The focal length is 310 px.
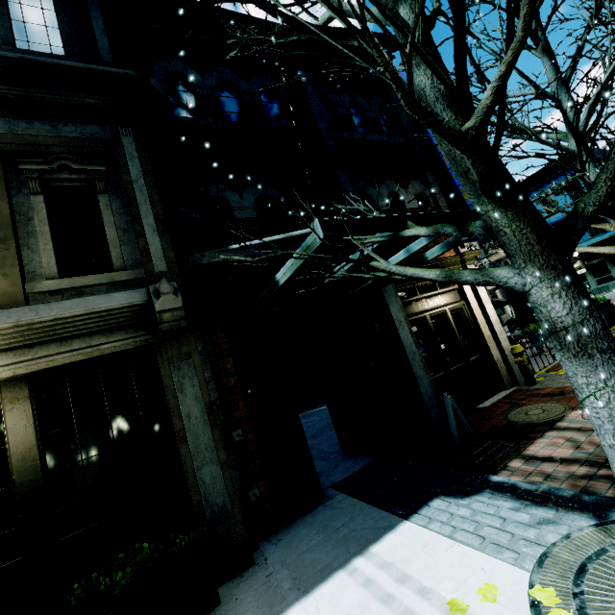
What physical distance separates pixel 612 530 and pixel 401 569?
5.87 ft

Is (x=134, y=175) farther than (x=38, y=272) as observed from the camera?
Yes

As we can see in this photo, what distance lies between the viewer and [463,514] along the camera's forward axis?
134 inches

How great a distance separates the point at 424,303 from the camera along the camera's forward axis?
7.32 metres

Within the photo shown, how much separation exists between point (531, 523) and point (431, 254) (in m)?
3.52

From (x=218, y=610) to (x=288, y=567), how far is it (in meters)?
0.80

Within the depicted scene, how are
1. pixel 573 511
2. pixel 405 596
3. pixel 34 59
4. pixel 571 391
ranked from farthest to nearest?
pixel 571 391, pixel 34 59, pixel 573 511, pixel 405 596

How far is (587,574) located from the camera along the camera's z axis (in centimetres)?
224

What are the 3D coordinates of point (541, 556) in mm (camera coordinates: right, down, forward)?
(1913, 2038, 2514)

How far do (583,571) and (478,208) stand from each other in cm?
279

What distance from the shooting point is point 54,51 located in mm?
4898

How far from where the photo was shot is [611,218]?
5484mm

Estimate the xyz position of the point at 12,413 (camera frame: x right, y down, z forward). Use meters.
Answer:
(-3.22, 1.16, 3.37)

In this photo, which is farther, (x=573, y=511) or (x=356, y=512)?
(x=356, y=512)

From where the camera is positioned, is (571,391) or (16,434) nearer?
(16,434)

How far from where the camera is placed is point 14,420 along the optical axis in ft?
11.0

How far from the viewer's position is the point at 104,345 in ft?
12.3

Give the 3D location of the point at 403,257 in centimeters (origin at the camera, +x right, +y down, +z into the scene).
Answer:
(136, -72, 437)

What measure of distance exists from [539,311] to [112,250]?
4938mm

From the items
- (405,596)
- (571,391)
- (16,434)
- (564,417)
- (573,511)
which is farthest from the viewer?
(571,391)

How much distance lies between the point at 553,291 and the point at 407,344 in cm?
441

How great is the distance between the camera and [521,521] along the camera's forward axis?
301cm

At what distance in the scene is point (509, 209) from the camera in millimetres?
2051
